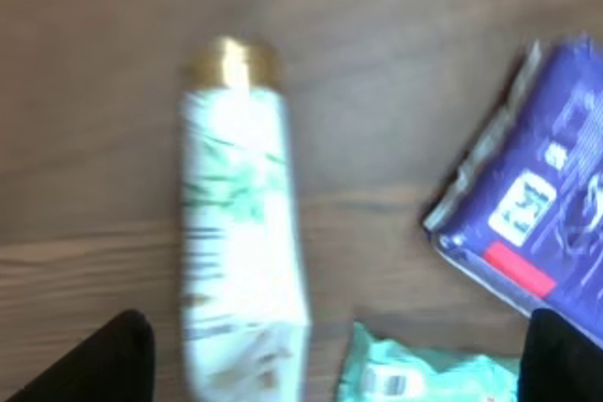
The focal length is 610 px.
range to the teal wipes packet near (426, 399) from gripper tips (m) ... 0.262
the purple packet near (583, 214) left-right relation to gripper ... right
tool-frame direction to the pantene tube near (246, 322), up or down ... down
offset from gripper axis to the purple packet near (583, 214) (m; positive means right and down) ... (0.128, 0.098)
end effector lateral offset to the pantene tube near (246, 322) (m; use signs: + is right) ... -0.039
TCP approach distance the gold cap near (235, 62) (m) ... 0.223
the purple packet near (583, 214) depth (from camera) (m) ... 0.300
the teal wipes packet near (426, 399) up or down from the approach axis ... down
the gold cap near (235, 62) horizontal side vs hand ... left
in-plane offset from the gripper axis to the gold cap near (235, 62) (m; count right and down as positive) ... (-0.046, 0.034)
